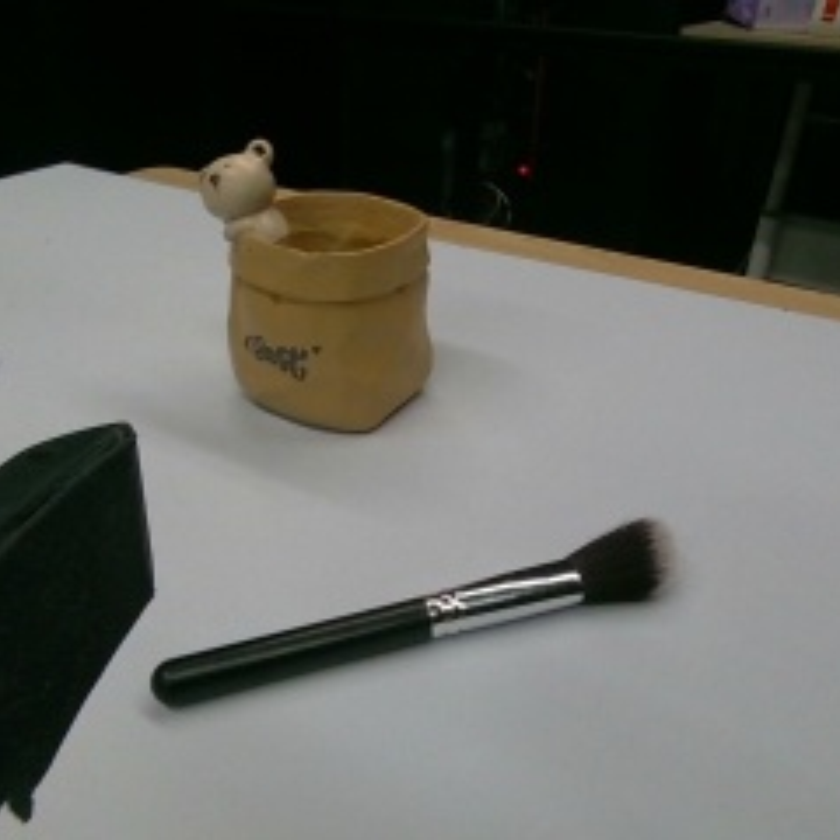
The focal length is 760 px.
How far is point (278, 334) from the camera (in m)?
0.287
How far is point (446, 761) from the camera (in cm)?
18.5
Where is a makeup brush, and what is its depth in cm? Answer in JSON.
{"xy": [614, 568], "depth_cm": 22.1}
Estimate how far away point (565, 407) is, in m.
0.325
